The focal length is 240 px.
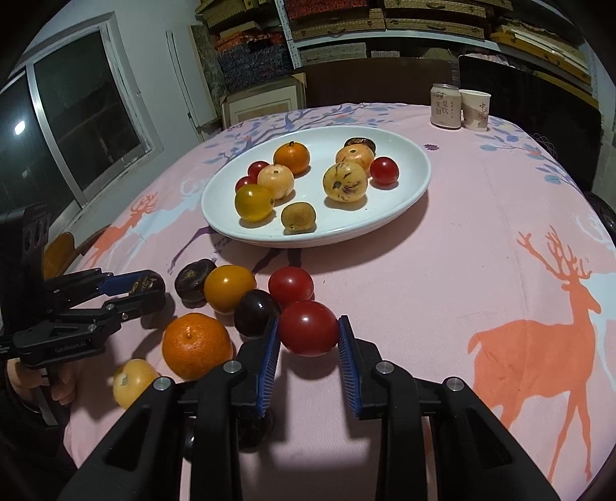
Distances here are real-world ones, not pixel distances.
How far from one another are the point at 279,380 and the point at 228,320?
0.064 m

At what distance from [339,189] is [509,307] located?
173 millimetres

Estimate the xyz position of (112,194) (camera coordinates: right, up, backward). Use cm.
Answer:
(-108.9, 38.1, -93.3)

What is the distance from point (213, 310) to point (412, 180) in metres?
0.222

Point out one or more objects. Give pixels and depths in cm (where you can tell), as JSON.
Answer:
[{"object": "plate", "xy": [416, 185]}, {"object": "red tomato", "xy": [308, 328], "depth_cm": 10.8}]

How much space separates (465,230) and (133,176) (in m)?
1.511

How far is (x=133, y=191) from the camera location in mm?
1048

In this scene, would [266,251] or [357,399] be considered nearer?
[357,399]

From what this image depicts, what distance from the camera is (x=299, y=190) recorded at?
26.0 cm

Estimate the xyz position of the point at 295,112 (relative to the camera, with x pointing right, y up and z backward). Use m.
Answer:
(-0.042, 0.425, -0.575)

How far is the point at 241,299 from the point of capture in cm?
15.0

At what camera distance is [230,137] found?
21.57 inches

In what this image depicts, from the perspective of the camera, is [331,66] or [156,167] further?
[156,167]

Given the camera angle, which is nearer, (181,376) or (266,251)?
(181,376)

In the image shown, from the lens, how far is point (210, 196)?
9.69 inches

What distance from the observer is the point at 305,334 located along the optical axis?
0.107 meters

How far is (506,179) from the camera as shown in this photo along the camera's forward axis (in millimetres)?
216

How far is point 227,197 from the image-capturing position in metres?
0.267
